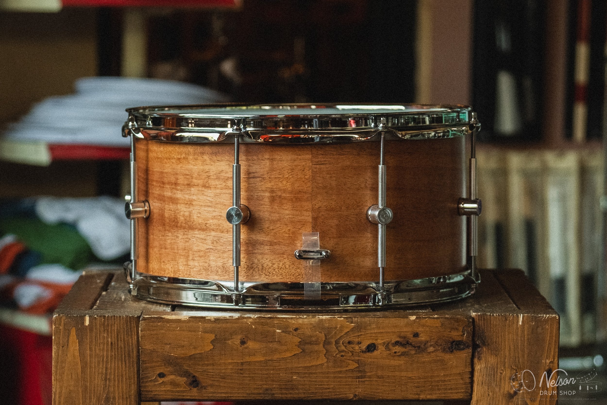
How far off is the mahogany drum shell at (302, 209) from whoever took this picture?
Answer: 120 centimeters.
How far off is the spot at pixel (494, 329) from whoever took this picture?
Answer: 121 centimeters.
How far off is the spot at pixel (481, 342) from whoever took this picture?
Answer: 121 centimeters.
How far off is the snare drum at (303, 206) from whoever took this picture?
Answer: 120 centimeters.
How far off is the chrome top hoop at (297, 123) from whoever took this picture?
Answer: 118 centimeters.
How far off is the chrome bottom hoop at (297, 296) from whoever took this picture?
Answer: 121 centimeters.
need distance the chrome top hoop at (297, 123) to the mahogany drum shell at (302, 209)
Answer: 9 centimeters.
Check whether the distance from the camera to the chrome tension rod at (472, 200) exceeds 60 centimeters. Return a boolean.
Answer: True
